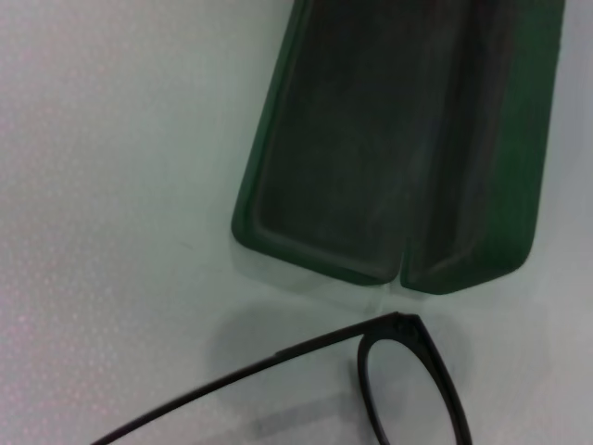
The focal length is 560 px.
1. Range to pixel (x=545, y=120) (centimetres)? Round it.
17 centimetres
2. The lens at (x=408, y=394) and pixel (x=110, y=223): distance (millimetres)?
131 millimetres
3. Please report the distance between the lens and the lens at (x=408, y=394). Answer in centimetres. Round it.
22 centimetres
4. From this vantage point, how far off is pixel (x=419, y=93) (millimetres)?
240 millimetres
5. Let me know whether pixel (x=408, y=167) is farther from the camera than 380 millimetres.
No
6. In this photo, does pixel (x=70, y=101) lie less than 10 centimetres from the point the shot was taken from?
No
